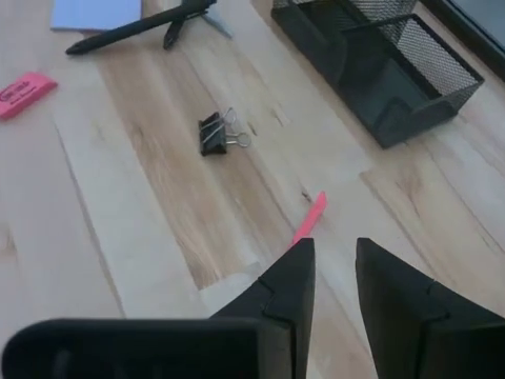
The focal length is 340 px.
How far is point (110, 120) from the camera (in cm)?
27.1
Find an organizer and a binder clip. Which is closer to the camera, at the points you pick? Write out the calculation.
Organizer: pixel (403, 80), depth: about 36.7 cm
Binder clip: pixel (216, 138), depth: about 27.0 cm
Depths: 27.0 < 36.7
Answer: binder clip
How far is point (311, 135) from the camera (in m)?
0.304
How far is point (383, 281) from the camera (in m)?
0.079
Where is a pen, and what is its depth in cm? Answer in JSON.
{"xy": [99, 38], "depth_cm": 29.8}
